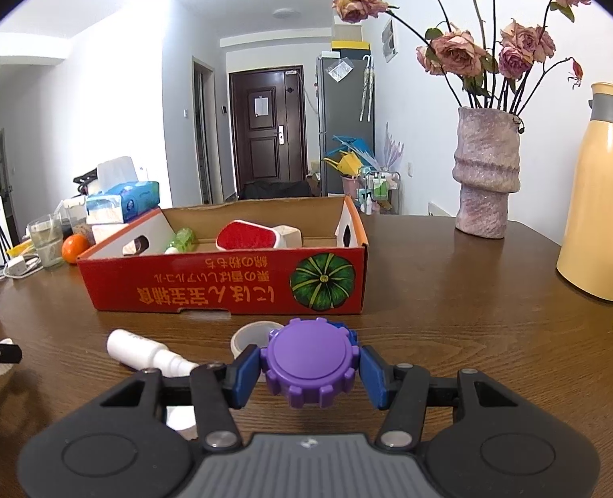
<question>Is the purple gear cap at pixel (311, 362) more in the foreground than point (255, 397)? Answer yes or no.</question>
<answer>yes</answer>
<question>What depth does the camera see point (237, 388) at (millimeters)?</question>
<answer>Its depth is about 90 millimeters.</answer>
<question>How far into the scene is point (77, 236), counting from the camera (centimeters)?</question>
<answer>Roughly 46.7 centimeters.</answer>
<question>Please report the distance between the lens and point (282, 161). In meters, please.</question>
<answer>The camera is 4.639 meters from point (282, 161).</answer>
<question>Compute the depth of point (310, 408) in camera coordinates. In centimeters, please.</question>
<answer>17.9 centimeters from the camera.</answer>
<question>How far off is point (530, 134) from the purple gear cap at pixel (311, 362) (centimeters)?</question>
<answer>It comes to 86.5 centimeters.</answer>
